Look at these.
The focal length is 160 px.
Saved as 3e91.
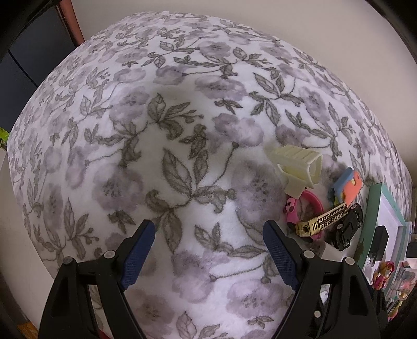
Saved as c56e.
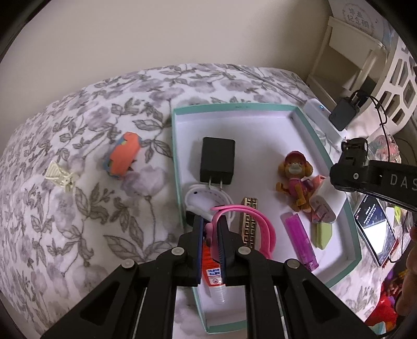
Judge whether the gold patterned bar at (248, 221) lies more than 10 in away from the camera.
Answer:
no
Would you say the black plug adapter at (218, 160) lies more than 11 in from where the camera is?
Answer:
no
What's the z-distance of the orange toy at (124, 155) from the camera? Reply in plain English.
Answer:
The estimated depth of the orange toy at (124, 155) from the camera is 7.8 in.
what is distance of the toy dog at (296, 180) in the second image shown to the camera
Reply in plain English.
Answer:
The distance from the camera to the toy dog at (296, 180) in the second image shown is 7.1 in.
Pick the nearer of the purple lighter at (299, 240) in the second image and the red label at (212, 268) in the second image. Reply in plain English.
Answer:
Comparing the purple lighter at (299, 240) in the second image and the red label at (212, 268) in the second image, the smaller distance from the camera belongs to the red label.
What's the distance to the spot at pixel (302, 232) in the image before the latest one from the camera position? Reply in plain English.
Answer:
The spot at pixel (302, 232) in the image before the latest one sits 5.2 in from the camera.
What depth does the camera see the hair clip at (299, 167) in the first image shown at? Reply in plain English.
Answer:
Relative to the camera, the hair clip at (299, 167) in the first image shown sits at a depth of 5.2 in.
